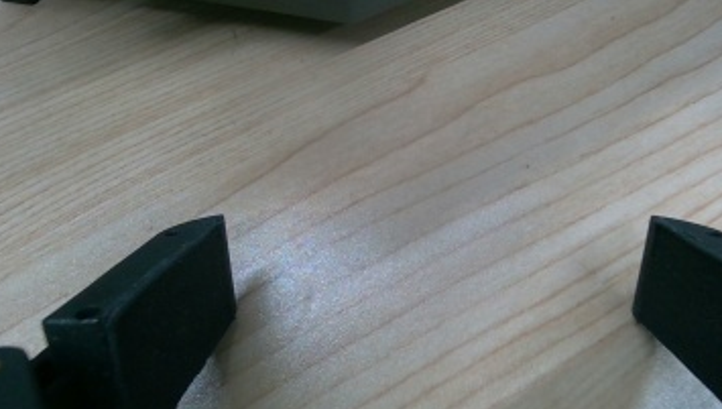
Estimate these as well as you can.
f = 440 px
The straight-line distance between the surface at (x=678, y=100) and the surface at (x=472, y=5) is 3.0 inches.
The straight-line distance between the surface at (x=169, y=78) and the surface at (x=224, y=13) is 1.3 inches.
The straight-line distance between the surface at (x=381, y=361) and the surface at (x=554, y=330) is 1.7 inches.
